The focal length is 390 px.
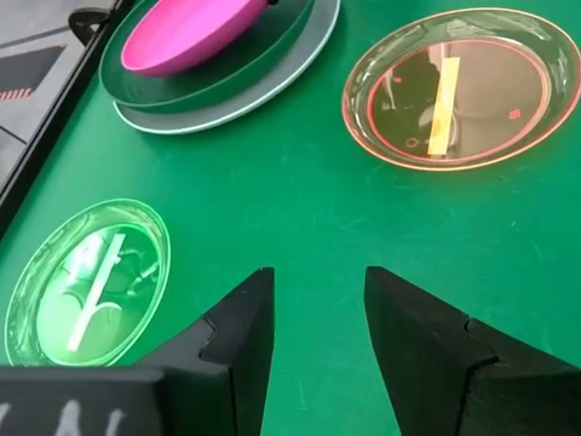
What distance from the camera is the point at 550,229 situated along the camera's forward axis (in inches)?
8.58

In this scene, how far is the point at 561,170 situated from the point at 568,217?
0.106ft

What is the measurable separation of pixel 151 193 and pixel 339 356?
0.223m

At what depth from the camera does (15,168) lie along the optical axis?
43.2 centimetres

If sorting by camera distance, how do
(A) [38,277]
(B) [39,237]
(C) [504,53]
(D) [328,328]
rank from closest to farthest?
(D) [328,328] < (C) [504,53] < (A) [38,277] < (B) [39,237]

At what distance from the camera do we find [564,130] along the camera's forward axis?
9.67 inches

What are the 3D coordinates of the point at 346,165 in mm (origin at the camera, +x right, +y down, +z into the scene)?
(41, -39, 290)

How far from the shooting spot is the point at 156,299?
0.283m

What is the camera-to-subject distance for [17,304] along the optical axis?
32.2 centimetres

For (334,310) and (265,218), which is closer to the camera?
(334,310)

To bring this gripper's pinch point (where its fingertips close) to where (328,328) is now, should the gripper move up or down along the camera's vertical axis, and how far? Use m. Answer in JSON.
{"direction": "down", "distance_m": 0.045}

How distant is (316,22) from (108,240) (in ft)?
0.899

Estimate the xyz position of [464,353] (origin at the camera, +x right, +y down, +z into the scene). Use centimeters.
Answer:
(2.7, 2.1, 6.1)

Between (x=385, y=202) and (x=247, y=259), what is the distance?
0.103 metres

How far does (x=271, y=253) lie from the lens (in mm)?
272

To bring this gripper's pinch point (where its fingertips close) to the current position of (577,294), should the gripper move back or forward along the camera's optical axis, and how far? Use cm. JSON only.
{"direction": "forward", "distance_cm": 8.8}

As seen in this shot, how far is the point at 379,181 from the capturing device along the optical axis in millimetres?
274

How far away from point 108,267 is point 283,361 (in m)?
0.178

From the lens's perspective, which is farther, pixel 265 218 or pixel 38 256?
pixel 38 256

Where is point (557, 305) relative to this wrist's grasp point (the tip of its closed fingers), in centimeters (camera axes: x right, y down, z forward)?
(12.7, 2.4, 8.9)

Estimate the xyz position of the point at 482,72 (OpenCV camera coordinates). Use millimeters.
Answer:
(140, -107, 290)

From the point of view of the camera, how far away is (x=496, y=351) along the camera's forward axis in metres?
0.062

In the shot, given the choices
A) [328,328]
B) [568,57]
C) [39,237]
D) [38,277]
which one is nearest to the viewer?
[328,328]

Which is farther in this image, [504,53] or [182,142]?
[182,142]

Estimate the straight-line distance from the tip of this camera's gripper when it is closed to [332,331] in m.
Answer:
0.130

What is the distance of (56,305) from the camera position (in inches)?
12.51

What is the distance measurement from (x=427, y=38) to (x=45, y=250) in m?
0.373
